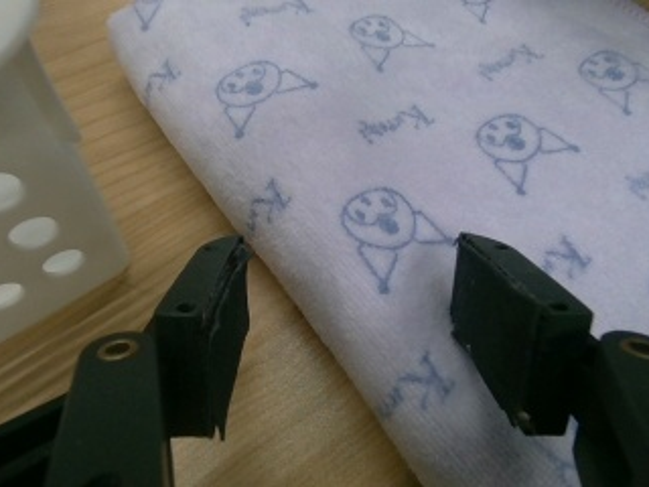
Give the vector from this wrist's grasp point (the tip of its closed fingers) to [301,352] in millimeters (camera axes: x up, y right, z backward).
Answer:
(-23, -12, -7)

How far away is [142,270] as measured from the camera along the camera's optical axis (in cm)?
12.6

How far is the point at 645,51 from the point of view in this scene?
0.16 metres

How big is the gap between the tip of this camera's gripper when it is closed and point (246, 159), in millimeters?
40

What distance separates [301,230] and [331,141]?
0.03m

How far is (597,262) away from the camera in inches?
4.08

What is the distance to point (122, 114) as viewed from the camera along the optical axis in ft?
0.51

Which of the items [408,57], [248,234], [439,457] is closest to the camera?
[439,457]

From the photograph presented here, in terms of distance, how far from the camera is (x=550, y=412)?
72mm

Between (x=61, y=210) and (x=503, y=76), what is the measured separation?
0.14m

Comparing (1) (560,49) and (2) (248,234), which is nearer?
(2) (248,234)

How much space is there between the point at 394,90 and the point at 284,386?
0.09 metres

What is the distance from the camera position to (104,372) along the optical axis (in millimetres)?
57

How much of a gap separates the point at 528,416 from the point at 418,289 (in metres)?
0.03

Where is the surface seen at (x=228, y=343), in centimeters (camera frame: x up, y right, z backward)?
(-1.8, -1.7, -7.8)

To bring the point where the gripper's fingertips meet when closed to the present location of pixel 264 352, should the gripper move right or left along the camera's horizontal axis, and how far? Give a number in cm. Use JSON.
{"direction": "left", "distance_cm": 2.2}

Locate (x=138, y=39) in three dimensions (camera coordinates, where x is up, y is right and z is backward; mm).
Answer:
(67, -61, -141)

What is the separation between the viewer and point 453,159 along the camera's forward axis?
11.3 centimetres

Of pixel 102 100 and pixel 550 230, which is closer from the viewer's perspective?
pixel 550 230

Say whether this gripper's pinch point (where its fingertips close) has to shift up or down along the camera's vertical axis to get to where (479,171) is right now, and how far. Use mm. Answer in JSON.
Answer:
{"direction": "up", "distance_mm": 25}

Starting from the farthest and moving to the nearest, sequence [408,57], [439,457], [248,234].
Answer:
[408,57] → [248,234] → [439,457]

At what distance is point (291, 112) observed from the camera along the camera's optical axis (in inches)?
4.93

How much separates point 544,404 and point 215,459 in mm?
75

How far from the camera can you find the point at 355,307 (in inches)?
4.12

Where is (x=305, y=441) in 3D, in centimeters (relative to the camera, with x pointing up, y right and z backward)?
(-4.9, -0.5, -10.9)

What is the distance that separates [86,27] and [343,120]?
0.13 m

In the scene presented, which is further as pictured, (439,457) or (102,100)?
(102,100)
